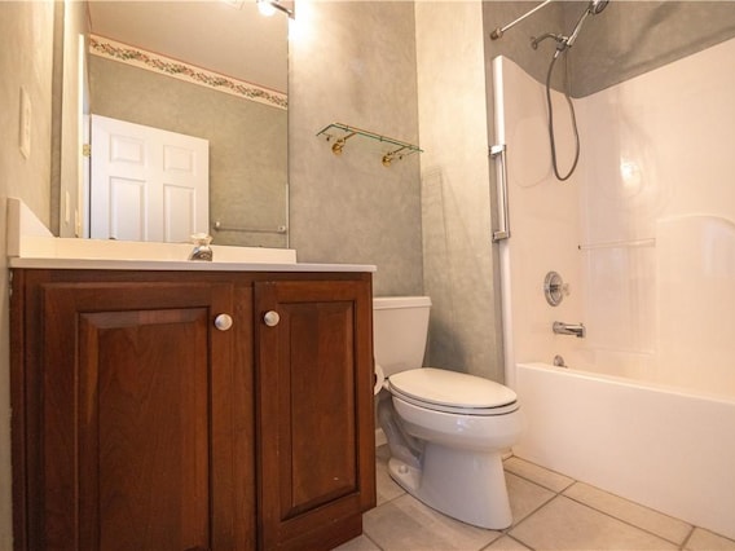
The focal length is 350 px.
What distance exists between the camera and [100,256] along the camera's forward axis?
1.04 metres

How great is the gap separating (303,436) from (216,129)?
44.9 inches

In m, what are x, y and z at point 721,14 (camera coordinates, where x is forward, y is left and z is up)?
(1.66, -1.57, 1.16)

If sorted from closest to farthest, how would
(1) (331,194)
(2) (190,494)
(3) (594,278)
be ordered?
(2) (190,494) < (1) (331,194) < (3) (594,278)

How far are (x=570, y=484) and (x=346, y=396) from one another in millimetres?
1023

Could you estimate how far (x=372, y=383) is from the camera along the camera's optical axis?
1.01 metres

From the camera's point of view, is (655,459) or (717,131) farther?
(717,131)

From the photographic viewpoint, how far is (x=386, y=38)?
1.82m

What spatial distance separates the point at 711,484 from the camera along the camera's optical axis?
1115mm

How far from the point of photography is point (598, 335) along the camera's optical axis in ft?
6.50

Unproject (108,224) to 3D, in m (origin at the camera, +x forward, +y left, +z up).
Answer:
(1.09, 0.84, 0.16)

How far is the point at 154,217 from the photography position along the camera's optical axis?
117 centimetres

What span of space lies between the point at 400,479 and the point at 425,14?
2240mm

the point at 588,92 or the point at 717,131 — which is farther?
the point at 588,92

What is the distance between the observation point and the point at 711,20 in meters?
1.68

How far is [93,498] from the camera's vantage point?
0.62 m

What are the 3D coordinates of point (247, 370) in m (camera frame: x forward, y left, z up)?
(0.79, 0.27, -0.22)

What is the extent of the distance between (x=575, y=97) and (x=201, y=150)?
6.80 feet

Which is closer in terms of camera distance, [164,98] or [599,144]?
[164,98]

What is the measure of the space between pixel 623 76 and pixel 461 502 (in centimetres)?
221

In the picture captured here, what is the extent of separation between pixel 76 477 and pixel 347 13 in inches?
78.4

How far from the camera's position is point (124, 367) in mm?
653

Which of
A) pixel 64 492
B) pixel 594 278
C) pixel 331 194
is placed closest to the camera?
pixel 64 492
